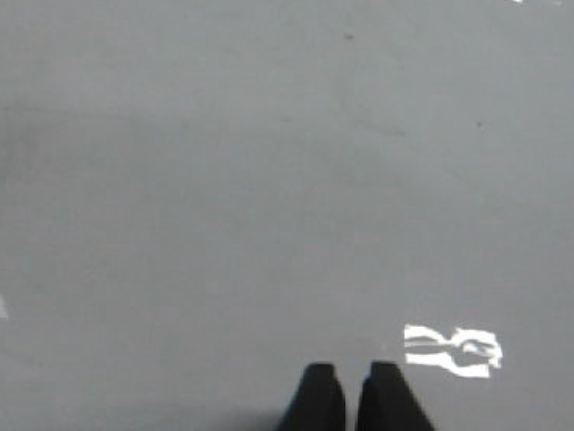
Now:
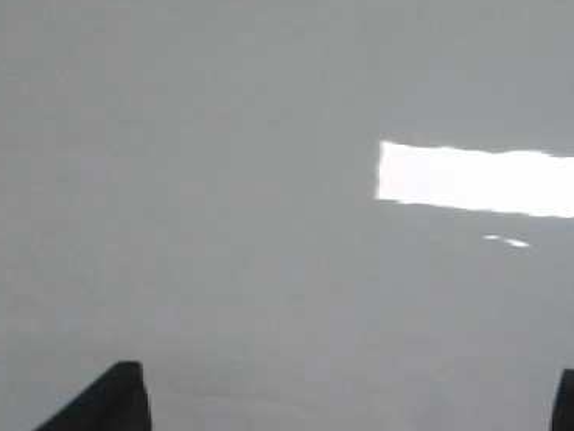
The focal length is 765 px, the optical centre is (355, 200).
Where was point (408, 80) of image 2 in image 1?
out of view
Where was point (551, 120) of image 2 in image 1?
out of view
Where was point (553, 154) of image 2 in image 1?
out of view
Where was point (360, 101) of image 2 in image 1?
out of view
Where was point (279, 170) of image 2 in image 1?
out of view
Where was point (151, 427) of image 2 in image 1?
on the gripper
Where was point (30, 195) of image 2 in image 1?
out of view
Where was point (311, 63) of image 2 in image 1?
out of view
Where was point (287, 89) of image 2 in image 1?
out of view
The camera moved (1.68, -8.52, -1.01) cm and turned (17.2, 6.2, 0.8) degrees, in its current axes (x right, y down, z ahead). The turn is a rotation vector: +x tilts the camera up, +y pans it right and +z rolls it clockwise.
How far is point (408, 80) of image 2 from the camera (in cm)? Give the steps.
Same point in image 1: out of view, so can't triangulate
Depth ≈ 20.7 cm
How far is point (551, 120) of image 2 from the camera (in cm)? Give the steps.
Same point in image 1: out of view, so can't triangulate
Depth ≈ 20.8 cm
